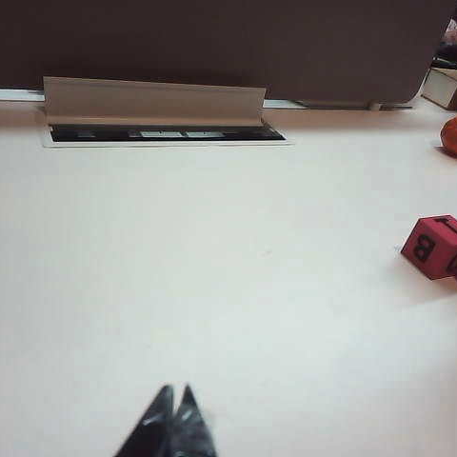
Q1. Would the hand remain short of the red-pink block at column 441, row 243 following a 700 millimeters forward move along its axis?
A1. no

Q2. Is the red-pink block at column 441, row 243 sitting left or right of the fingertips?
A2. right

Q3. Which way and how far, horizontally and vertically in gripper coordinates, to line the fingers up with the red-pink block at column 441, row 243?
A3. right 244 millimeters, then down 160 millimeters

